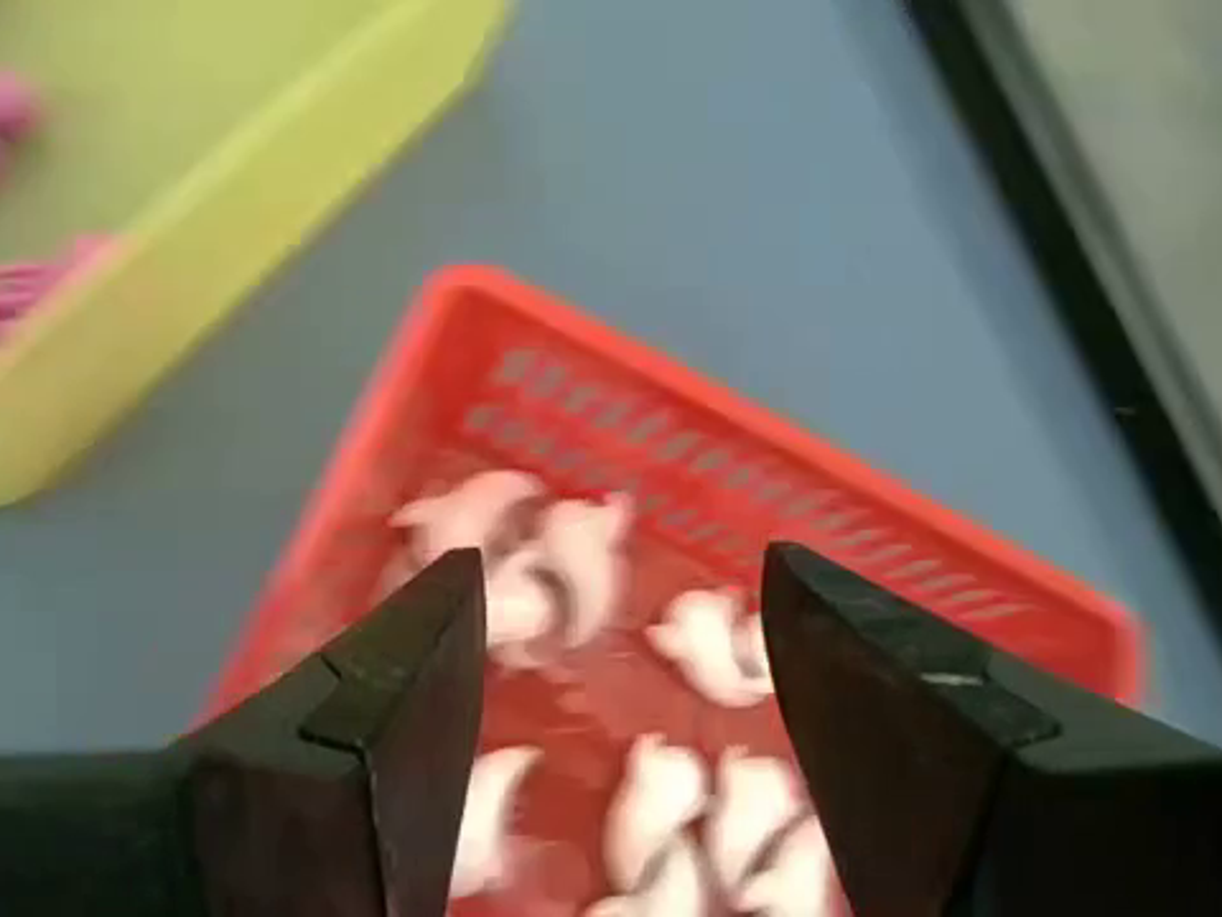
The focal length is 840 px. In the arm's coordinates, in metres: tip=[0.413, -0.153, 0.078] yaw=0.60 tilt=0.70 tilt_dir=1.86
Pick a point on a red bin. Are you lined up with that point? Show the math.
Red bin: at (609, 694)
Going straight down, the gripper lands at: (510, 645)
Offset right in the picture ≈ 0.024 m
Offset up in the picture ≈ -0.009 m
Picture right, in the arm's axes = (cos(yaw), sin(yaw)) = (cos(0.60), sin(0.60)) = (0.825, 0.565)
Picture up, in the arm's axes = (-sin(yaw), cos(yaw)) = (-0.565, 0.825)
Move = offset right × picture right + offset up × picture up = 0.024 × (0.825, 0.565) + (-0.009) × (-0.565, 0.825) = (0.025, 0.006) m
New position = tip + move = (0.413, -0.153) + (0.025, 0.006) = (0.438, -0.147) m
Length of the move = √(0.025² + 0.006²) = 0.026 m
Lined up (within 0.02 m)? 0.026 ≥ 0.02, so no
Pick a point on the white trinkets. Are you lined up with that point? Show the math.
White trinkets: at (581, 566)
Going straight down, the gripper lands at: (510, 645)
Offset right in the picture ≈ 0.015 m
Offset up in the picture ≈ 0.016 m
Picture right, in the arm's axes = (cos(yaw), sin(yaw)) = (cos(0.60), sin(0.60)) = (0.825, 0.565)
Picture up, in the arm's axes = (-sin(yaw), cos(yaw)) = (-0.565, 0.825)
Move = offset right × picture right + offset up × picture up = 0.015 × (0.825, 0.565) + 0.016 × (-0.565, 0.825) = (0.003, 0.022) m
New position = tip + move = (0.413, -0.153) + (0.003, 0.022) = (0.416, -0.131) m
Length of the move = √(0.003² + 0.022²) = 0.022 m
Lined up (within 0.02 m)? 0.022 ≥ 0.02, so no
